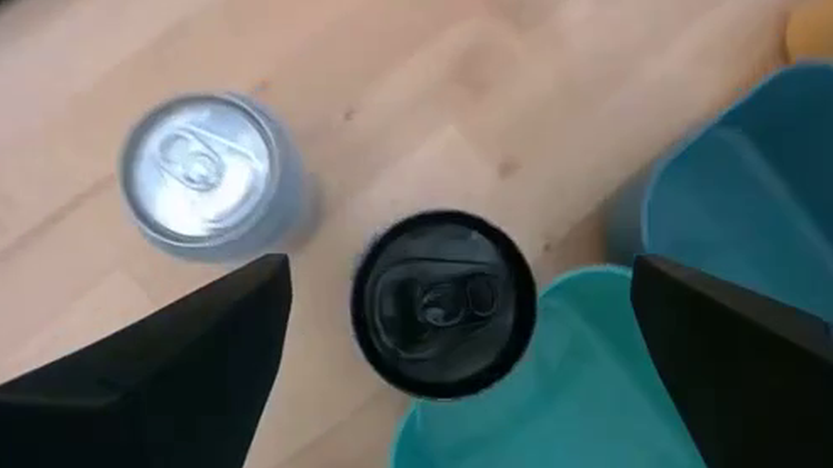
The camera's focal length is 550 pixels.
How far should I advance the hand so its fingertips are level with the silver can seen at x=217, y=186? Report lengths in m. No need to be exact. 0.08
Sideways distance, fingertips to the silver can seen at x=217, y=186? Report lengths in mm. 82 to the left
